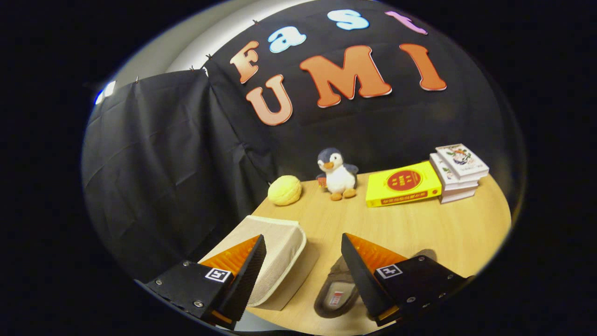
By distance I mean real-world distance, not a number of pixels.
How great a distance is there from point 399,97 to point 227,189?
1204 mm

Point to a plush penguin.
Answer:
(337, 173)

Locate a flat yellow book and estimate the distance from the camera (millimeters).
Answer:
(403, 182), 447 millimeters

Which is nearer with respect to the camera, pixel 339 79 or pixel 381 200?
pixel 381 200

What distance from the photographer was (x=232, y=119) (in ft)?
3.207

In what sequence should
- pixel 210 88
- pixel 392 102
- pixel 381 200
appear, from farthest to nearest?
pixel 210 88
pixel 392 102
pixel 381 200

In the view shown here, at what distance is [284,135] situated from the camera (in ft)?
2.937

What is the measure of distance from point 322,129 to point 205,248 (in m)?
1.066

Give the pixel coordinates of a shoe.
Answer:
[333, 291]

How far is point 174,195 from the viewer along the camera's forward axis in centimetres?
63.3

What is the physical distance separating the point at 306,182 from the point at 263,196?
452 mm

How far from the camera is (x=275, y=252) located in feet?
0.816

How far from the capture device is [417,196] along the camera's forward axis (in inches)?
14.97

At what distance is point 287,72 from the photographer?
0.624 meters

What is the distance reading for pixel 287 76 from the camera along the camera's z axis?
25.19 inches

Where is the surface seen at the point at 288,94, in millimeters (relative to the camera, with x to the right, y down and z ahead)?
(-77, -485, 708)

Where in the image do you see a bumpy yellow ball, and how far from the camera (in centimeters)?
(285,190), 65.6 centimeters

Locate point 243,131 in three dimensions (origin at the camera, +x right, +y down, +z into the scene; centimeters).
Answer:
(-42.5, -34.9, 100.4)

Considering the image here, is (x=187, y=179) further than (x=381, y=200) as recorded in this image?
Yes

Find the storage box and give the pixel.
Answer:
(280, 242)

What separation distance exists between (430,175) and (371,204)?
245 mm

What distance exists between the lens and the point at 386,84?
47.8 cm

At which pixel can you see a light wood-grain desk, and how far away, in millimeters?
[419,223], 322 millimeters
